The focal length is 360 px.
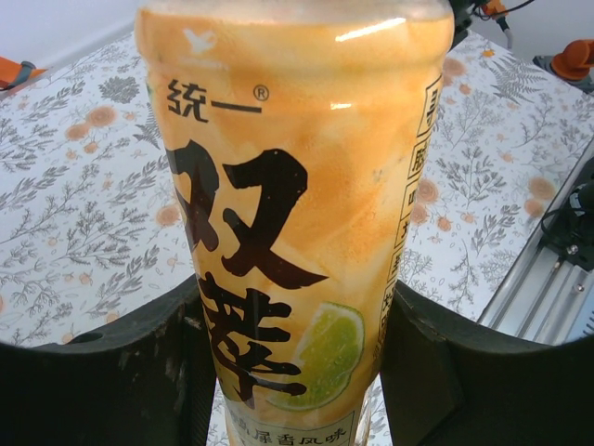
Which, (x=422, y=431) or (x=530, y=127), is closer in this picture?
(x=422, y=431)

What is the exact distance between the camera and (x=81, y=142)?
0.514 metres

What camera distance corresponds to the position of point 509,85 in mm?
631

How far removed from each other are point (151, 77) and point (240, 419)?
10.0cm

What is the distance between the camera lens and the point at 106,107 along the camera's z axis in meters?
0.546

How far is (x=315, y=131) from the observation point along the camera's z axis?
0.200 feet

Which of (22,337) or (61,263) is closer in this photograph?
(22,337)

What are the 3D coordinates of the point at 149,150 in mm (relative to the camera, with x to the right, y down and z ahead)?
(-204, -103, 515)

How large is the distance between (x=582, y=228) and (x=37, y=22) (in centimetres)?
84.7

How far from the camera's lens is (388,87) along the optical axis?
0.061 m

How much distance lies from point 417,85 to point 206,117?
3.8cm

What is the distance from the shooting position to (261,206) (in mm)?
69

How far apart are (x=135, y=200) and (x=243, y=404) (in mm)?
426

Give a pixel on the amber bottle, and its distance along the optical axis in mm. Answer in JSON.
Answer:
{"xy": [289, 139], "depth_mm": 62}

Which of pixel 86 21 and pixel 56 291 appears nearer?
pixel 56 291

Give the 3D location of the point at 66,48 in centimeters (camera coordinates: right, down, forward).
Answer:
(-38.1, -29.3, 60.4)

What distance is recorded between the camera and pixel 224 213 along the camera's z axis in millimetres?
72

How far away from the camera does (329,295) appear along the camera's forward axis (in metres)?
0.081
